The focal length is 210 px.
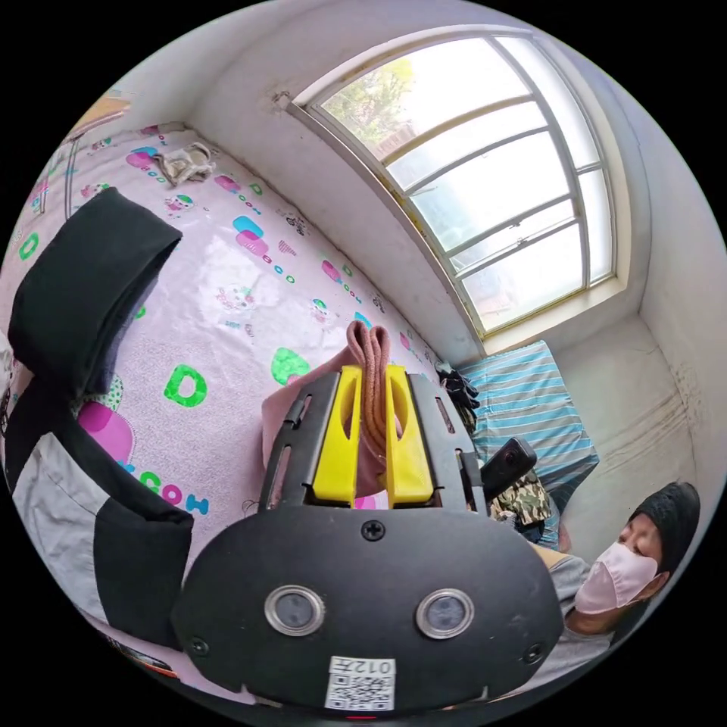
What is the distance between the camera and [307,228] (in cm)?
126.0

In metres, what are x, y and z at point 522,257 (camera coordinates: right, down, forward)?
(1.594, -1.128, 1.645)

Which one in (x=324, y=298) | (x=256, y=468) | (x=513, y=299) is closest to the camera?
(x=256, y=468)

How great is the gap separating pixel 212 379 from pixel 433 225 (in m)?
1.970

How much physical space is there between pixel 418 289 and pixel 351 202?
0.924 meters

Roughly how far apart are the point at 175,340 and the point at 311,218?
4.509 ft

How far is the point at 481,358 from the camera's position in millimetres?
2459

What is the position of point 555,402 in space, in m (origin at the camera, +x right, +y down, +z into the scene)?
(1.830, 0.327, 1.546)

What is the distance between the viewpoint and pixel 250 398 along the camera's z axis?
1.854 ft

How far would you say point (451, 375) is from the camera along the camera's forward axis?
79.01 inches

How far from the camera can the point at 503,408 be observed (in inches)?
74.13

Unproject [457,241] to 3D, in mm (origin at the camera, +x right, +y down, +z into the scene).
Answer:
(852, -1172, 1663)

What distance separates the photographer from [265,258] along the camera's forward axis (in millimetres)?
837

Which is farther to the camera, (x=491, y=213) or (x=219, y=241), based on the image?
(x=491, y=213)

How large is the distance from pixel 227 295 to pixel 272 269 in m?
0.310

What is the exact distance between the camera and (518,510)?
1.129 meters

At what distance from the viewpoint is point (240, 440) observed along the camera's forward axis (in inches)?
19.31

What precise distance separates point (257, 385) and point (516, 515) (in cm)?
185.5

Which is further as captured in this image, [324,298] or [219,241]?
[324,298]

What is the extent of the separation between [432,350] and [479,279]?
3.181 ft

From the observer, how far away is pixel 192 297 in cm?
50.7

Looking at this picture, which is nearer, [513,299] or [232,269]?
[232,269]

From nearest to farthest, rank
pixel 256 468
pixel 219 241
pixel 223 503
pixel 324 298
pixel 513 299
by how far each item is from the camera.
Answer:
pixel 223 503, pixel 256 468, pixel 219 241, pixel 324 298, pixel 513 299
